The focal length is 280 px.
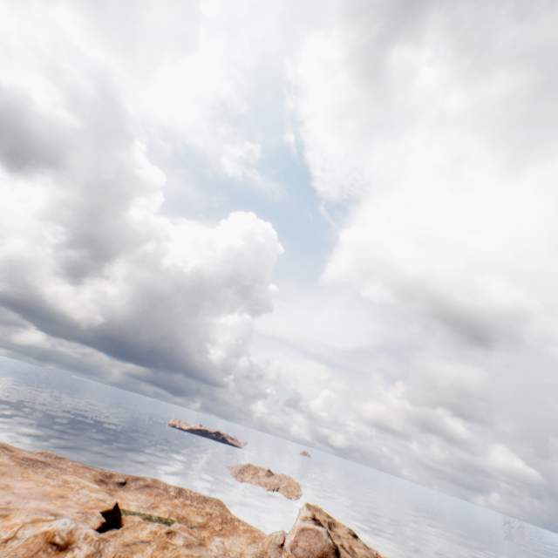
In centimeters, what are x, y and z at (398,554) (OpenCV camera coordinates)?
(3095, 7154, 7256)

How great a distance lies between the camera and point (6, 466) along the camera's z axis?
2614 cm

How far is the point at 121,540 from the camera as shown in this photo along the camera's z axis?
20672 mm

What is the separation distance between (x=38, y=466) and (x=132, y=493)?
13.2m

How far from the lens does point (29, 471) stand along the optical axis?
2736cm

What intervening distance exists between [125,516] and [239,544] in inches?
606

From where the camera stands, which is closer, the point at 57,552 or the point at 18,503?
the point at 57,552

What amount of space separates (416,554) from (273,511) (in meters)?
42.1

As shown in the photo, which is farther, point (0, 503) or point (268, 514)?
point (268, 514)

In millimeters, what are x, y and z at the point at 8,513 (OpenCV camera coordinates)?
(-19740, 17133, 20344)

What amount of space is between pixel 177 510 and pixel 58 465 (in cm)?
1620

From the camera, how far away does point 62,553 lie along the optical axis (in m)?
17.8

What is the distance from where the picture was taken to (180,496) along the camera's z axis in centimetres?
4172

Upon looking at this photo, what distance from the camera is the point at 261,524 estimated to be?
62.9 m

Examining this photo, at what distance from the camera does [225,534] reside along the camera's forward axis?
37812mm

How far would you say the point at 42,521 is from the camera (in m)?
20.8

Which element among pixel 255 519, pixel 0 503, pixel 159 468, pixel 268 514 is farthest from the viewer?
pixel 159 468

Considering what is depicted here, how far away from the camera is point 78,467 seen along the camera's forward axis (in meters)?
35.3

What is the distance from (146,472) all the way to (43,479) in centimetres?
5525

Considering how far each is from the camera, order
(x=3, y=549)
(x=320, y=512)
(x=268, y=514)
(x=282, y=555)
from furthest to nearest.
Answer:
1. (x=268, y=514)
2. (x=320, y=512)
3. (x=282, y=555)
4. (x=3, y=549)

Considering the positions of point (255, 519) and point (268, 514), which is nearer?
point (255, 519)

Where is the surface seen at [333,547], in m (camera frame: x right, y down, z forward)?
(6.81, 33.59, 34.84)

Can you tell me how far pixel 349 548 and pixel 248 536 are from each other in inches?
570
